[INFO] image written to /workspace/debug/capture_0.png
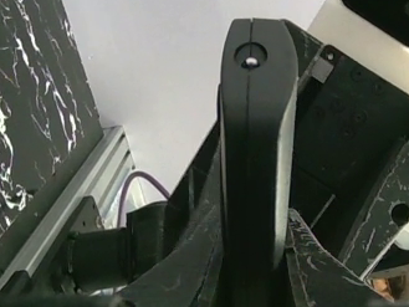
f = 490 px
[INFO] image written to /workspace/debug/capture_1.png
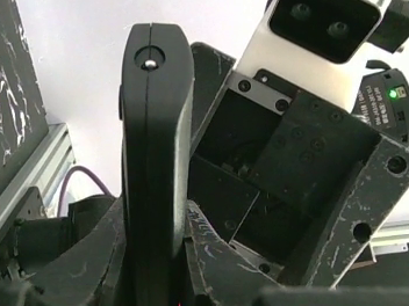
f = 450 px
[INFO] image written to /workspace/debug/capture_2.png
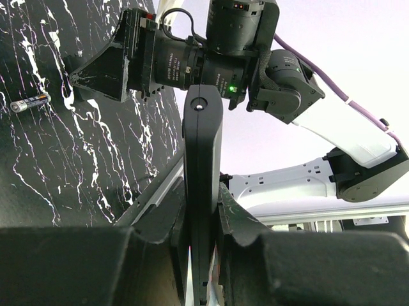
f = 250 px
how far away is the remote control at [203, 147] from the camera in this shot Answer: 8.2 cm
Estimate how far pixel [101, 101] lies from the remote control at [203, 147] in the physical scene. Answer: 33.7 cm
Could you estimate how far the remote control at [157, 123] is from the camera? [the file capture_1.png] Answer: 7.7 cm
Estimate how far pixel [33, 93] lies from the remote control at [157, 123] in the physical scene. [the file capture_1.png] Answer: 62.5 cm
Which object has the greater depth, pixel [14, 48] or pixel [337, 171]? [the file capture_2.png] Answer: pixel [337, 171]
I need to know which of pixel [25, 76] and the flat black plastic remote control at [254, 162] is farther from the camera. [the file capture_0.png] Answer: pixel [25, 76]
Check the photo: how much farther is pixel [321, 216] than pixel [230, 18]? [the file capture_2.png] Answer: 59.2 cm
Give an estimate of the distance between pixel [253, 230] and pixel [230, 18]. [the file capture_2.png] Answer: 22.2 cm
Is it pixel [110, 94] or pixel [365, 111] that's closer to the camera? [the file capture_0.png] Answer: pixel [365, 111]
